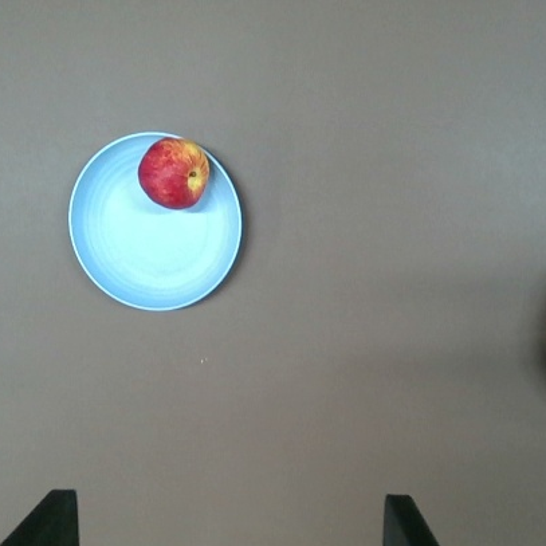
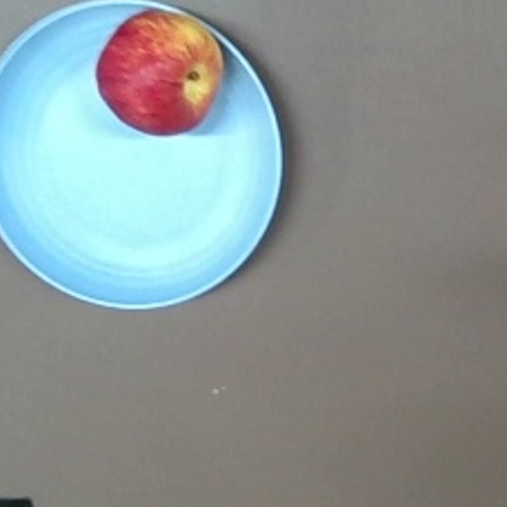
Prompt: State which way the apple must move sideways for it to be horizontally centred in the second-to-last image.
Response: Right

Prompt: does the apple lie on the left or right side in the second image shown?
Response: Left

